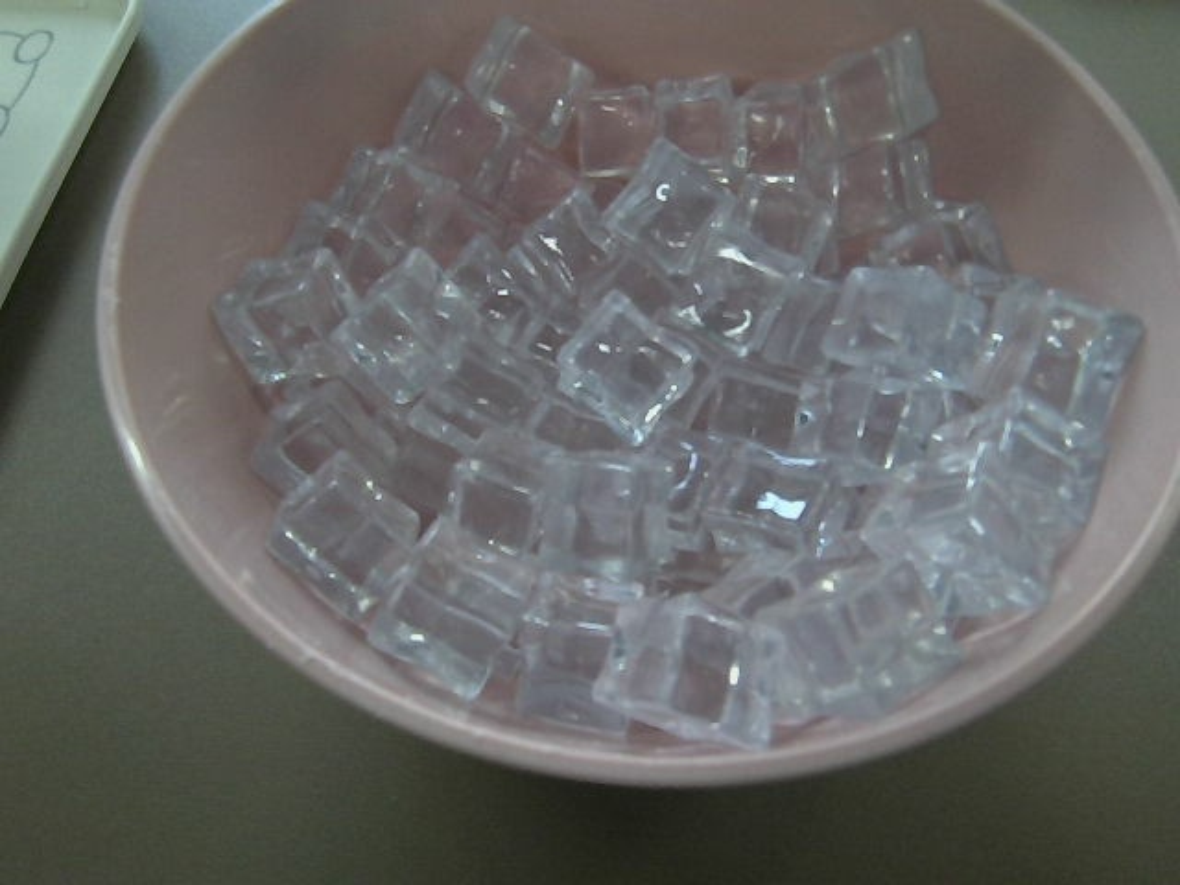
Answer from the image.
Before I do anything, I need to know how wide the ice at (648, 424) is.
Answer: It's about 2.7 cm across.
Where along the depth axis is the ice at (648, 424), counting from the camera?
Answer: Its depth is about 19.2 cm.
